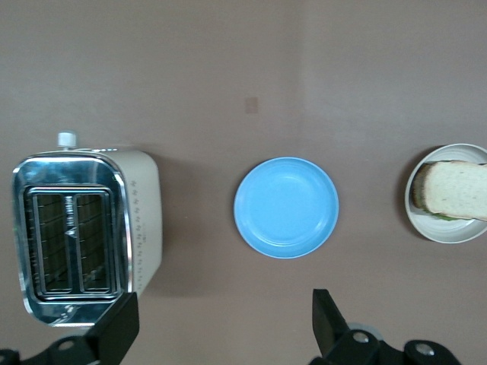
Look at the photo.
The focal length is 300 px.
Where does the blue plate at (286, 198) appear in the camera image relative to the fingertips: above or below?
Above
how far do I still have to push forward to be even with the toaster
Around 242 mm
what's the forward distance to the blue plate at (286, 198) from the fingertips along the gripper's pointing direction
Around 415 mm
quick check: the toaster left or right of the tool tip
Left
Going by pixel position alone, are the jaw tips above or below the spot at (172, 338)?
Above
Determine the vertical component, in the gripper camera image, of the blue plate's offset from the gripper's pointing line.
Up by 2 mm
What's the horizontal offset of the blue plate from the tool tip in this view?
Right by 89 mm
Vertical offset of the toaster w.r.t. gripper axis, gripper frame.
Up by 6 mm
